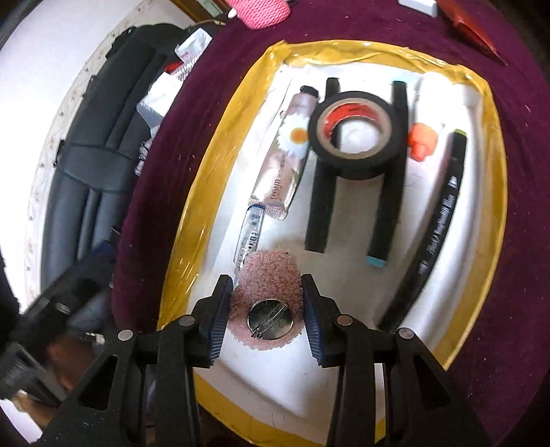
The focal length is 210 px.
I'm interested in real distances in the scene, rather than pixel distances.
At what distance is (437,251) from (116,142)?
3.641 ft

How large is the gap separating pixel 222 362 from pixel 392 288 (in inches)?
5.98

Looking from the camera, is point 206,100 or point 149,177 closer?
point 206,100

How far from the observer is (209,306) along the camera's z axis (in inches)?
3.46

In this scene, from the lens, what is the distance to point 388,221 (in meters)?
0.108

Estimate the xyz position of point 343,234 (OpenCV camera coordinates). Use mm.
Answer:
(51, 5, 130)

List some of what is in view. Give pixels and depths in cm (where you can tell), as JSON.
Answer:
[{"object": "clear pen", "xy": [249, 237]}, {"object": "orange-capped tube", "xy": [423, 138], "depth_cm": 9.6}, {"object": "fluffy pink brooch", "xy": [268, 279], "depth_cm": 11.0}, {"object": "long black marker", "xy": [433, 234], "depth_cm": 9.1}, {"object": "black tape roll", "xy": [358, 134], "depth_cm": 13.2}, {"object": "cream tube", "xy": [285, 162], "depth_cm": 15.1}]

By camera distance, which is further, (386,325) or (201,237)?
(201,237)

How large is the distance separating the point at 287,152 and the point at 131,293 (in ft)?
0.871

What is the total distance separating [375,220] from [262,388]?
0.503ft

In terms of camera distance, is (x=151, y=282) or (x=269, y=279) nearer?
(x=269, y=279)

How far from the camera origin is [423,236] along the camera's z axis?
0.320ft

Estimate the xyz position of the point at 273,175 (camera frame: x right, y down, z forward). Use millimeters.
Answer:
(7, -38, 158)

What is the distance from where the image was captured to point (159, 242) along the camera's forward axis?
224 millimetres

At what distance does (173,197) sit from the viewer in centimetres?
22.3

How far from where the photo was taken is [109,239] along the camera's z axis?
80.7 cm

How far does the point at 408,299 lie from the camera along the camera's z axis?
0.300 feet

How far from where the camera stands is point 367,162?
0.104 meters
